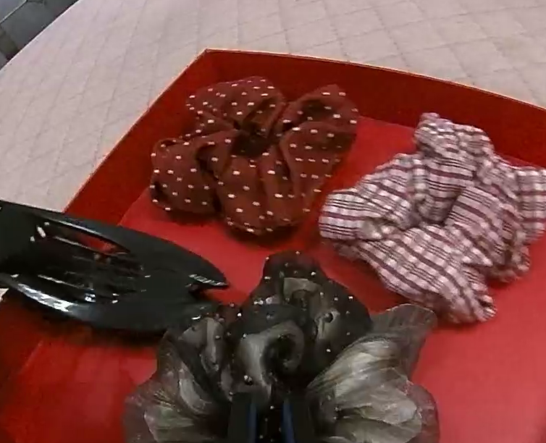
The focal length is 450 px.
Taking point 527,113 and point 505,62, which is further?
point 505,62

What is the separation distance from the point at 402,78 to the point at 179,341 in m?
0.155

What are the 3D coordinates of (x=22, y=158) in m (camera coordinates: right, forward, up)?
(-0.197, 0.311, 0.056)

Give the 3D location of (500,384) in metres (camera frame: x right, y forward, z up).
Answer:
(0.082, 0.135, -0.055)

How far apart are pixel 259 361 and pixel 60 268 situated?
0.310 feet

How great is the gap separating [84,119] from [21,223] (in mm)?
186

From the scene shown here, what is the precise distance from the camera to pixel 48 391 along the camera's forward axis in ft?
0.569

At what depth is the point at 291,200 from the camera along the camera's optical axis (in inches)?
7.02

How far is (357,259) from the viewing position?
0.162 m

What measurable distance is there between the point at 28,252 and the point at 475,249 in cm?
16.4

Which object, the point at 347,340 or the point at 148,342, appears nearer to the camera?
the point at 347,340

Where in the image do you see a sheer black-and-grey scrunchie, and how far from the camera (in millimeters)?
[292,363], 112 millimeters

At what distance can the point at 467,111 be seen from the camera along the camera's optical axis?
188 mm

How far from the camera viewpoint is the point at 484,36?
255 millimetres

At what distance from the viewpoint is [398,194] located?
159 mm

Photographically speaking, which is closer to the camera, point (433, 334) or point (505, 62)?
point (433, 334)

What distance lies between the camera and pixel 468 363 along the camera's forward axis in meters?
0.142

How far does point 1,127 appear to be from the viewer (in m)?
0.366
